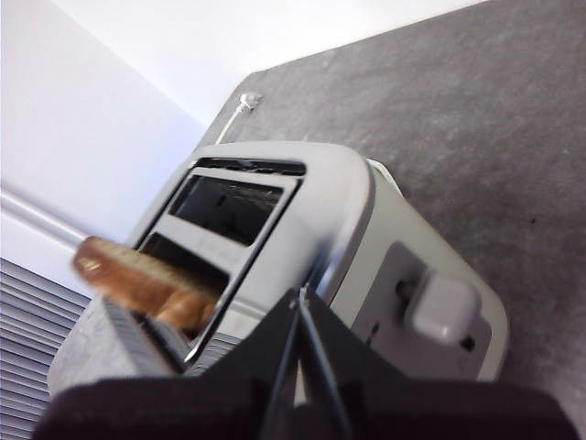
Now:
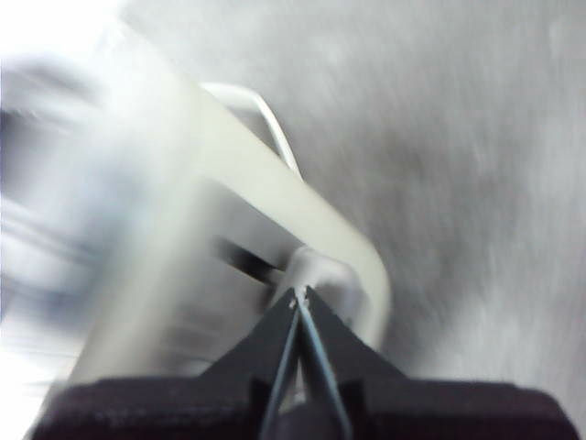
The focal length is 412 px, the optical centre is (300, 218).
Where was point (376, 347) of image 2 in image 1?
[499, 376]
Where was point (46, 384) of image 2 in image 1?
hidden
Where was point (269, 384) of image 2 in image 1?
on the gripper
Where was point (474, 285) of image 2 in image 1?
out of view
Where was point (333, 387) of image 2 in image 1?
on the gripper
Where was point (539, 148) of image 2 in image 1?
out of view
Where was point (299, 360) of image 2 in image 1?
on the gripper
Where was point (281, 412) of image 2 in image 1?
on the gripper
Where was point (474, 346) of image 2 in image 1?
out of view
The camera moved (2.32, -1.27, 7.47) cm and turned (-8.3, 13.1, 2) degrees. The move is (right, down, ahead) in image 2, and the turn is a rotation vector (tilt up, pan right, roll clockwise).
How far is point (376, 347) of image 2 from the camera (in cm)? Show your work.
Same point in image 1: (499, 376)
Lens distortion: small
Corrected for the turn = (499, 376) rotated by (8.3, -13.1, -2) degrees = (391, 297)
Parallax in y = 297 - 347 = -50 px
Pixels from centre = 297 - 218 = 79 px
Depth = (focal length * move down - pixels from centre * move ahead) / parallax = (412 * (-1.27) - 79 * 7.47) / (-50) = (-523.24 - 590.13) / (-50) = -1113.37 / (-50) = 22.3 cm
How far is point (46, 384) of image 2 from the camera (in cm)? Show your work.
Same point in image 1: hidden, so can't triangulate
Estimated depth ≈ 14.4 cm
